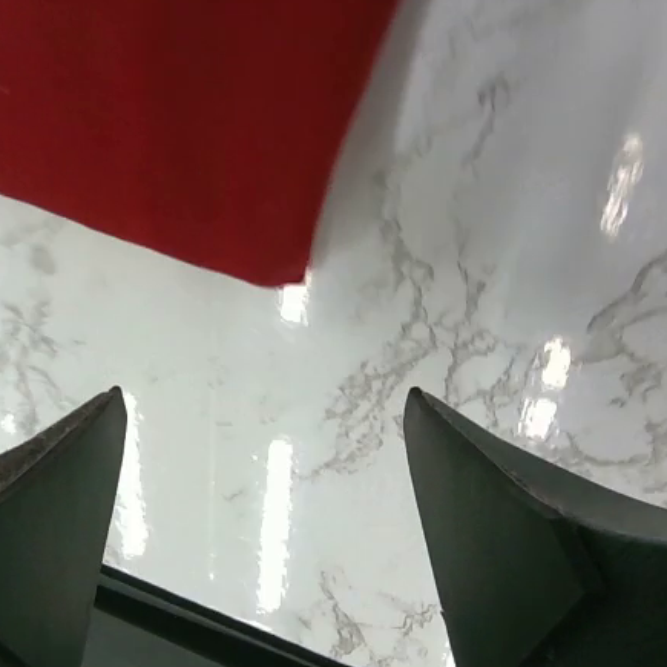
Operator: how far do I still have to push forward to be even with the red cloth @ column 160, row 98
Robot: 92 mm.
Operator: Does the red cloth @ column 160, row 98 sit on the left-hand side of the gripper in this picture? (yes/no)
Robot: Yes.
